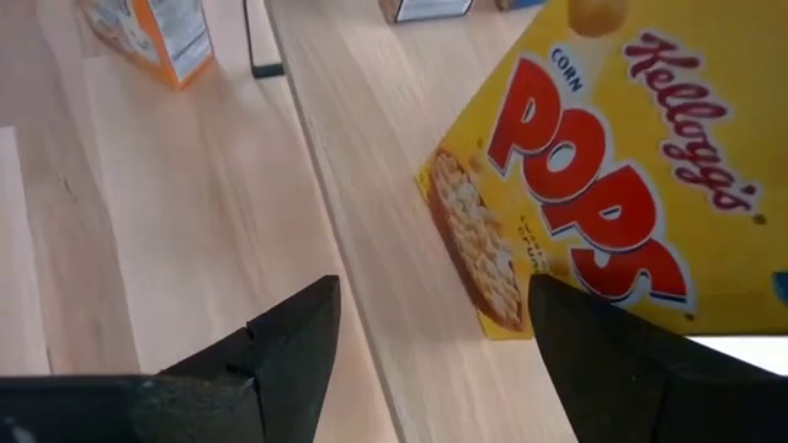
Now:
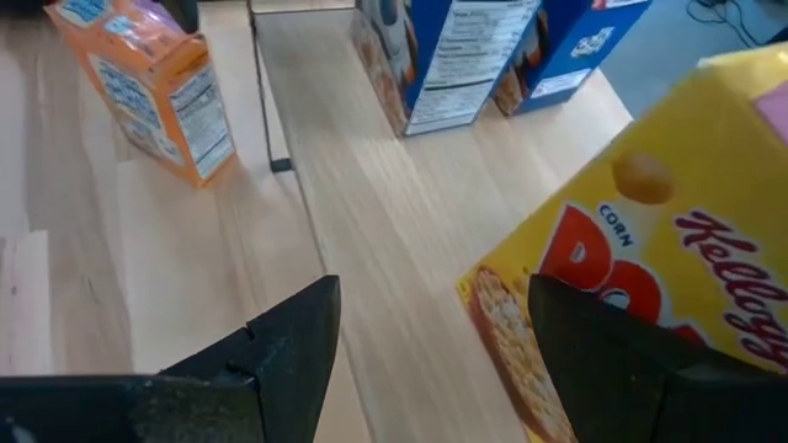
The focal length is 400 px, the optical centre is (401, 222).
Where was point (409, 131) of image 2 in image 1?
[401, 15]
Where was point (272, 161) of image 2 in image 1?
[254, 66]
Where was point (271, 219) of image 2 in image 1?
[254, 126]
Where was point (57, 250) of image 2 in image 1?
[26, 147]
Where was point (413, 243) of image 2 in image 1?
[402, 129]
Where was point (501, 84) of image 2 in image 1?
out of view
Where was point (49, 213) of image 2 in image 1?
[13, 108]
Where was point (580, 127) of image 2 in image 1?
hidden
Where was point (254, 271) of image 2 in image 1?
[237, 177]
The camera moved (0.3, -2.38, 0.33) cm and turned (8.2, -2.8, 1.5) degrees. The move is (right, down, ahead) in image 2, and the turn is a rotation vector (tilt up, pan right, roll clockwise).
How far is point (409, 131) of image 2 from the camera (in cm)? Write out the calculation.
Same point in image 1: (401, 15)
Lens distortion: small
Corrected for the turn = (401, 15) rotated by (-8.2, 2.8, -1.5) degrees = (416, 83)
Disparity in y = 83 - 131 = -48 px
Pixels from centre = 83 - 222 = -139 px
Depth = (focal length * move down - pixels from centre * move ahead) / disparity = (400 * (-2.38) - (-139) * 0.33) / (-48) = (-952 - (-45.87)) / (-48) = -906.13 / (-48) = 18.9 cm
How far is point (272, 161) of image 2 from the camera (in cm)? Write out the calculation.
Same point in image 1: (254, 66)
Lens distortion: small
Corrected for the turn = (254, 66) rotated by (-8.2, 2.8, -1.5) degrees = (278, 134)
Disparity in y = 134 - 161 = -27 px
Pixels from centre = 134 - 222 = -88 px
Depth = (focal length * move down - pixels from centre * move ahead) / disparity = (400 * (-2.38) - (-88) * 0.33) / (-27) = (-952 - (-29.04)) / (-27) = -922.96 / (-27) = 34.2 cm
